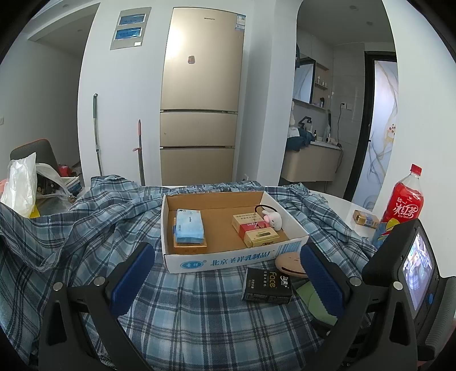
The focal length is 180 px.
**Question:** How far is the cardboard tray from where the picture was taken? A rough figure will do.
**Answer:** 9 inches

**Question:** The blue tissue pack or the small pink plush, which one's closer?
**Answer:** The blue tissue pack

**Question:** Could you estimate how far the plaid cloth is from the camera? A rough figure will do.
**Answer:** 7 inches

